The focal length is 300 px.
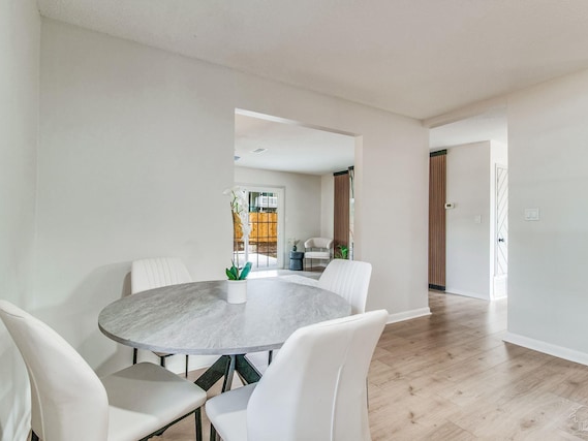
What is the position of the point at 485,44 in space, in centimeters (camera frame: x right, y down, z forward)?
(140, -129, 221)

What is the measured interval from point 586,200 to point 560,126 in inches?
27.6

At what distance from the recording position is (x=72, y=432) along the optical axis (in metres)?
0.88

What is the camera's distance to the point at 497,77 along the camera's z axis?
107 inches

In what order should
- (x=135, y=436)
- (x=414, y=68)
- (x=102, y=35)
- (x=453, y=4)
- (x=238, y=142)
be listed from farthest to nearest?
(x=238, y=142) → (x=414, y=68) → (x=102, y=35) → (x=453, y=4) → (x=135, y=436)

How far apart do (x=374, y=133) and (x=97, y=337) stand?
10.6 feet

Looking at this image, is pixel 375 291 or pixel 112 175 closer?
pixel 112 175

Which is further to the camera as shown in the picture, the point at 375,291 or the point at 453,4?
the point at 375,291

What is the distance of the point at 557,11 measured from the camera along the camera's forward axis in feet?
6.04

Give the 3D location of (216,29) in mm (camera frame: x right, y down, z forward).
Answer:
(-530, -1310, 2083)

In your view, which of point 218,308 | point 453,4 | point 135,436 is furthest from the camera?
point 453,4

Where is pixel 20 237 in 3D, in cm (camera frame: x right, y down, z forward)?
(-142, 9, 159)

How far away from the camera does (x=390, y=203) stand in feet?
11.8

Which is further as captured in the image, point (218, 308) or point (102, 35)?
point (102, 35)

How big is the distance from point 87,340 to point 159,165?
1.31 metres

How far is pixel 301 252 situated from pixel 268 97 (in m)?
5.08

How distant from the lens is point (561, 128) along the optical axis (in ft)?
8.82

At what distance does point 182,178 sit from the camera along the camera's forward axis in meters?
2.39

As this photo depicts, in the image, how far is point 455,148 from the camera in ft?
16.6

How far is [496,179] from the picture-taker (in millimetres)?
4699

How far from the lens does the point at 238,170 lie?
6.96 m

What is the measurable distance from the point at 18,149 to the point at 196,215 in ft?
3.75

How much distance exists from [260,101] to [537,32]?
209 cm
